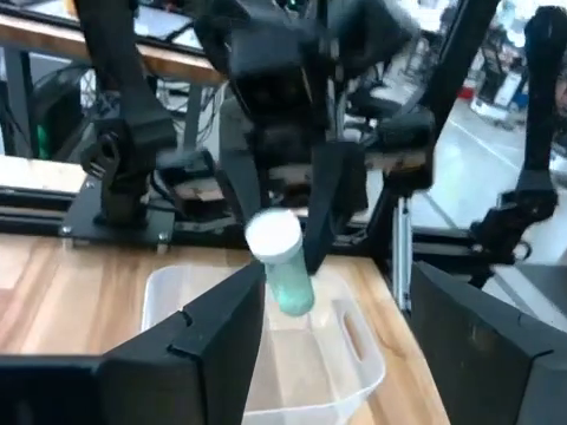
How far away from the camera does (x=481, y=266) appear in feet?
2.043

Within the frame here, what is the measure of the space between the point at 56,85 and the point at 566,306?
2.829m

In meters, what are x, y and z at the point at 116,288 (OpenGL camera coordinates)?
(-0.180, -0.082, -0.425)

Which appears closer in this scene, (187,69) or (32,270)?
(32,270)

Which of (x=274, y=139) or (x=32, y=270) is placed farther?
(x=32, y=270)

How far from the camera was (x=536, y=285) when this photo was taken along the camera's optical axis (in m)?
2.216

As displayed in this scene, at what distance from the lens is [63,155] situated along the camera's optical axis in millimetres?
1783

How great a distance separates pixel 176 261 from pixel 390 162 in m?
0.309

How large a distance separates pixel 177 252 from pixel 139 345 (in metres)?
0.446

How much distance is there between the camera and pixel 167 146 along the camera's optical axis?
447 mm

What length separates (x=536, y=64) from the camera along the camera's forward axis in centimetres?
53.3

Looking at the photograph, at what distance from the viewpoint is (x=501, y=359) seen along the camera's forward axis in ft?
0.210

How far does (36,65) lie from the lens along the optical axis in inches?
54.88

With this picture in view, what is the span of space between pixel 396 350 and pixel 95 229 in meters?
0.379

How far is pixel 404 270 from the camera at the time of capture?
519 mm

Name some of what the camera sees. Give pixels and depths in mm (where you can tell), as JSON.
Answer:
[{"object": "held bottle", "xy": [282, 270]}, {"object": "bin", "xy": [360, 366], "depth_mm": 350}]

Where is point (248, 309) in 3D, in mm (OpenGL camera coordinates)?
(-7, -21, -83)

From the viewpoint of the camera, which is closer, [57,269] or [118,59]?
[118,59]
